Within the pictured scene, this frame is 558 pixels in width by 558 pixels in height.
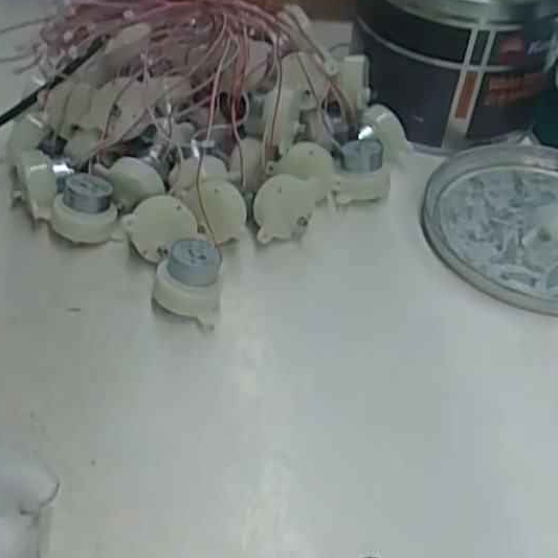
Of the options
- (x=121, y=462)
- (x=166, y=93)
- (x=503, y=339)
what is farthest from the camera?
(x=166, y=93)

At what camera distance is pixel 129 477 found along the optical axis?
11.74 inches

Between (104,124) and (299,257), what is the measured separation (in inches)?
4.82

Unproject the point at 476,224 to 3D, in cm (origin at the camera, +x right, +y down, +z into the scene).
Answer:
(11.1, -3.1, 41.8)

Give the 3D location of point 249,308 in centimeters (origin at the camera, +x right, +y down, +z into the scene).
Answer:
(-1.4, 1.4, 36.4)

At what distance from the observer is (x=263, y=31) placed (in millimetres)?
406

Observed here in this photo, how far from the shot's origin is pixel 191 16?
38.7 cm

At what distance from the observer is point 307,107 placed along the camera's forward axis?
1.371ft

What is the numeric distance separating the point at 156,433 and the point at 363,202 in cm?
18.0

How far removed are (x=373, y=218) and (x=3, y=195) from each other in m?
0.203

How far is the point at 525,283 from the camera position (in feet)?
1.258

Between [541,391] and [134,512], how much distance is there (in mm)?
181

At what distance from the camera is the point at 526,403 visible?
1.070ft

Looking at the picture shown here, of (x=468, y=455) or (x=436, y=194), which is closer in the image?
(x=468, y=455)

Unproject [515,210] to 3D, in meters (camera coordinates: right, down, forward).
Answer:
(0.135, -0.039, 0.428)

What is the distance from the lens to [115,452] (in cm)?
30.5

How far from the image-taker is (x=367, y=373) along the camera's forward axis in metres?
0.337

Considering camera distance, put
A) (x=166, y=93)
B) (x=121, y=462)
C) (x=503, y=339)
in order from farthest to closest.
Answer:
(x=166, y=93) > (x=503, y=339) > (x=121, y=462)

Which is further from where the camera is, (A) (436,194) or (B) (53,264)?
(A) (436,194)

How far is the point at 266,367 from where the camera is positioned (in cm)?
33.8

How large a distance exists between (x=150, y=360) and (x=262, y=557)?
0.340 feet

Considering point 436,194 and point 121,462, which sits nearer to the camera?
point 121,462

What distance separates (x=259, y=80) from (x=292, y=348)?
139mm
